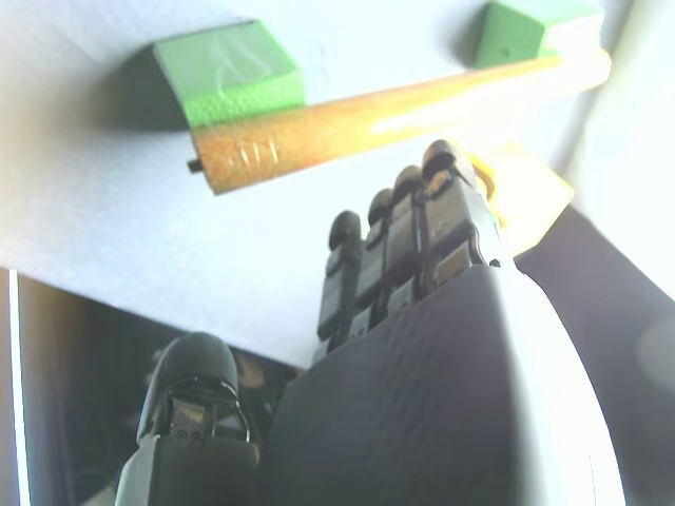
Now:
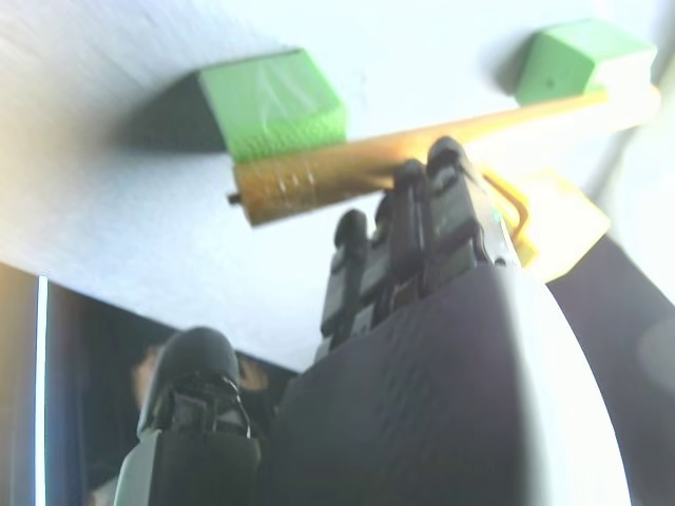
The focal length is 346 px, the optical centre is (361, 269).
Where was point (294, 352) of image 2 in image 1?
[279, 341]
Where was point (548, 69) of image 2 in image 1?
[503, 37]
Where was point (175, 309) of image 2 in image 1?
[150, 298]
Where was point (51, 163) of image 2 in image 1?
[9, 146]
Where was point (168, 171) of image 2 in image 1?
[130, 151]
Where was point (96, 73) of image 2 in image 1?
[49, 49]
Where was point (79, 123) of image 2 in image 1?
[35, 103]
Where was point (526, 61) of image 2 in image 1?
[482, 32]
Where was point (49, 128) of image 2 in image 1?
[4, 108]
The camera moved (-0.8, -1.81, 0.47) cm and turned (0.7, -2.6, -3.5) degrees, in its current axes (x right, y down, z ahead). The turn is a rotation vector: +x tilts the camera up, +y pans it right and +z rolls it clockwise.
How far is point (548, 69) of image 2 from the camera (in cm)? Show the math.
In image 1: (503, 37)
Lens distortion: small
Without the rotation = (503, 37) rotated by (-0.7, 2.6, 3.5) degrees = (535, 48)
Parallax in y = 48 - 69 = -21 px
Pixels from centre = 48 - 269 = -221 px
Depth = (focal length * move down - pixels from centre * move ahead) / parallax = (346 * (-1.81) - (-221) * 0.47) / (-21) = (-626.26 - (-103.87)) / (-21) = -522.39 / (-21) = 24.9 cm
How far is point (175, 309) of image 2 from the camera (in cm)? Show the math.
In image 1: (150, 298)
Lens distortion: small
Without the rotation = (150, 298) rotated by (-0.7, 2.6, 3.5) degrees = (169, 289)
Parallax in y = 289 - 309 = -20 px
Pixels from centre = 289 - 269 = 20 px
Depth = (focal length * move down - pixels from centre * move ahead) / parallax = (346 * (-1.81) - 20 * 0.47) / (-20) = (-626.26 - 9.4) / (-20) = -635.66 / (-20) = 31.8 cm
